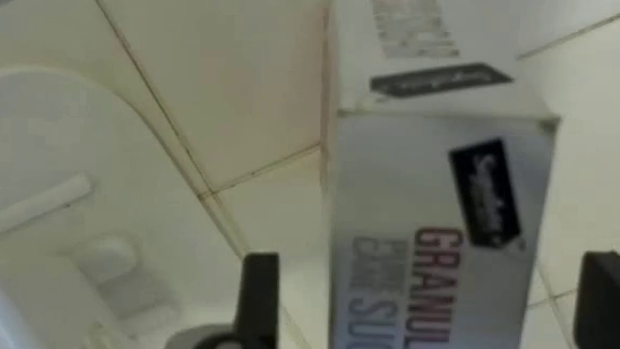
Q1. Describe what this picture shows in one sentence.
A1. A blurry view past dark gripper fingers shows a carton of granulated cane sugar on a pale tiled surface, with a white rounded object to the left.

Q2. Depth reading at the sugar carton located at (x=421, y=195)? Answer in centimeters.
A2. 13.5

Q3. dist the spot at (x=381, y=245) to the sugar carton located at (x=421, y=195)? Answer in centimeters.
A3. 1.2

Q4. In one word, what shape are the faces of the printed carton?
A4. Rectangular

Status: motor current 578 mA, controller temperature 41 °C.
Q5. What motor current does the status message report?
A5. 578 mA

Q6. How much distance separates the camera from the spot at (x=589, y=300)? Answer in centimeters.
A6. 16.2

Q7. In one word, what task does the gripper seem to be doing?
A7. Grasping

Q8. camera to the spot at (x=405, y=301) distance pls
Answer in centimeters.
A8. 14.4

